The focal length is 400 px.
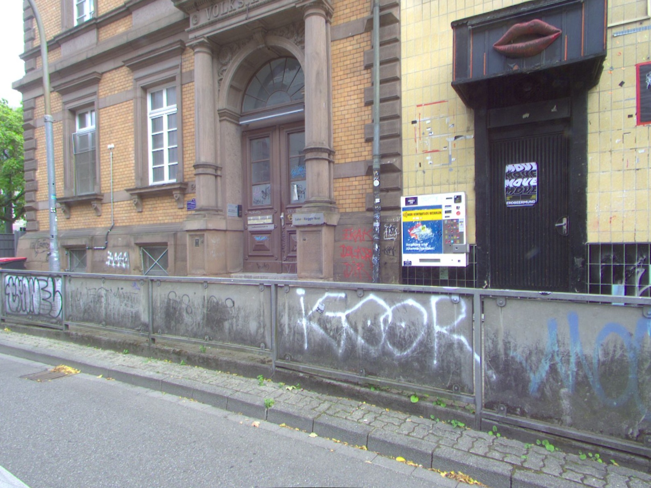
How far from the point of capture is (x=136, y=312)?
540 cm

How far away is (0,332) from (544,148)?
930 centimetres

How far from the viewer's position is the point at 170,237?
8680 millimetres

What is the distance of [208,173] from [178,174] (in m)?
1.24

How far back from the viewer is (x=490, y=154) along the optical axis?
610 centimetres

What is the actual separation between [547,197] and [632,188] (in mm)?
956

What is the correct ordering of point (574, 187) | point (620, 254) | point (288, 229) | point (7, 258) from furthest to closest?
point (7, 258) > point (288, 229) > point (574, 187) > point (620, 254)

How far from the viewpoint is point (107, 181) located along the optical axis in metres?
10.1

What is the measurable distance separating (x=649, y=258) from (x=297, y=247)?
490 cm

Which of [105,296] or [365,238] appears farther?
[365,238]

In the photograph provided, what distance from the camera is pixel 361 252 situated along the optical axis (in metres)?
6.67

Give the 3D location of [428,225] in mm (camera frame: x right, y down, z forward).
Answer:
(1507, -251, 5908)

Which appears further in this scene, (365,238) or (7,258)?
(7,258)

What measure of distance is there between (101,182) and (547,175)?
10.0 metres

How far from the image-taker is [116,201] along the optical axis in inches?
394

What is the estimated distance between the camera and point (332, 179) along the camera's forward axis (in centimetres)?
709

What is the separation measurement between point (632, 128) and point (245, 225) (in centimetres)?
674

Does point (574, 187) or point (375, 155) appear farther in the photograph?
point (375, 155)

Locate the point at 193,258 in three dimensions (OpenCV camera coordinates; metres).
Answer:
(-2.71, 0.29, 8.09)

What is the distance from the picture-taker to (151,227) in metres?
9.26

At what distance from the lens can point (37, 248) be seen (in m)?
11.3

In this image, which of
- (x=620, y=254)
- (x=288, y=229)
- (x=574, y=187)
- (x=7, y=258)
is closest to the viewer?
(x=620, y=254)

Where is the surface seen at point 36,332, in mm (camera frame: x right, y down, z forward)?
(-4911, 1441, 6603)
